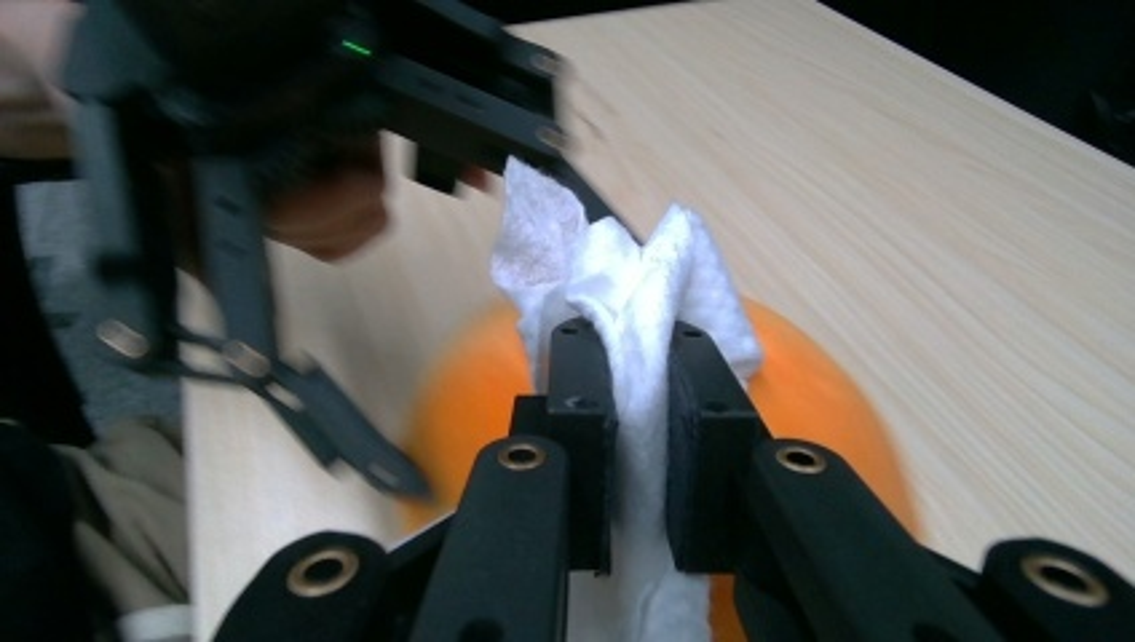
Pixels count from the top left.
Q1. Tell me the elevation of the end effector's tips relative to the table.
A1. Approximately 4.9 in.

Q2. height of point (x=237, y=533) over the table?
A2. Approximately 0.0 in.

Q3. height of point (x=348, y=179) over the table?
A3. Approximately 4.1 in.

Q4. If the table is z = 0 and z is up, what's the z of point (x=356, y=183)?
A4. Approximately 4.0 in.

